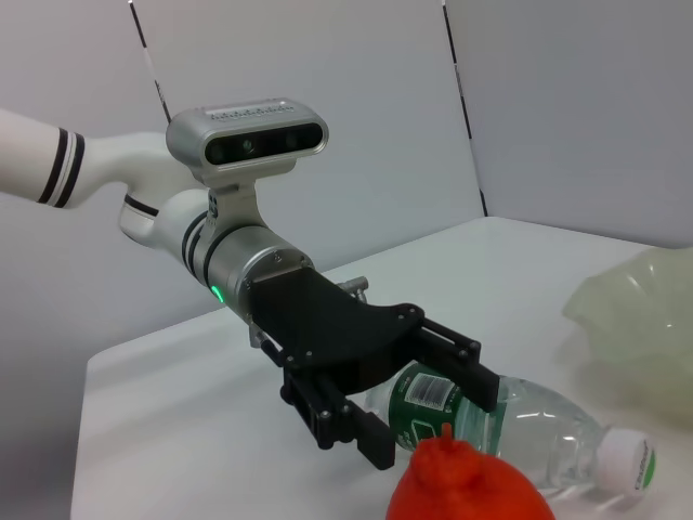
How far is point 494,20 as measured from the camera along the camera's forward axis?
859 mm

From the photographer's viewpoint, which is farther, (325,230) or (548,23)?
(325,230)

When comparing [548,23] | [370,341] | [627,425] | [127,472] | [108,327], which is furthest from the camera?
[108,327]

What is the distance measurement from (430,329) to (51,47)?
691mm

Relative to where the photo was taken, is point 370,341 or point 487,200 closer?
point 370,341

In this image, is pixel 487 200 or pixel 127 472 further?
pixel 487 200

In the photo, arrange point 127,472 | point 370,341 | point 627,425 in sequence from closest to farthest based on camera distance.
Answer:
point 370,341, point 627,425, point 127,472

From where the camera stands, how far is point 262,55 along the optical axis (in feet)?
2.911

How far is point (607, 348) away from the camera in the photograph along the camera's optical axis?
443 mm

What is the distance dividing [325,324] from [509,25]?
2.080 feet

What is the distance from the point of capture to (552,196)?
86.2 cm

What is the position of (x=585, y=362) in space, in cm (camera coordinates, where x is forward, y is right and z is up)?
(50.8, 17.8, -7.8)

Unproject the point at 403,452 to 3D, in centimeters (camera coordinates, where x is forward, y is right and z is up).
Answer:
(44.9, 3.4, -13.0)

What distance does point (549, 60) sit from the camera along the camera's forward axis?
2.564 ft

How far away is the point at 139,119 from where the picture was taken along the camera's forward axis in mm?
856

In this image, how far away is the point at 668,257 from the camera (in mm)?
519

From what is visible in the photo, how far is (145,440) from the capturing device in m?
0.575

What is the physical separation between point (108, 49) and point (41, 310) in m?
0.347

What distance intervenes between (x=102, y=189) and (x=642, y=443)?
736mm

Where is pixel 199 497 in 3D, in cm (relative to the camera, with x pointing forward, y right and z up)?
(46.5, -10.8, -16.6)

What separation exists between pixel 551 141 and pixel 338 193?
1.003 feet

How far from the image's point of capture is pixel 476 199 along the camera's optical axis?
102.4cm

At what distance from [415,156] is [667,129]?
0.397 m
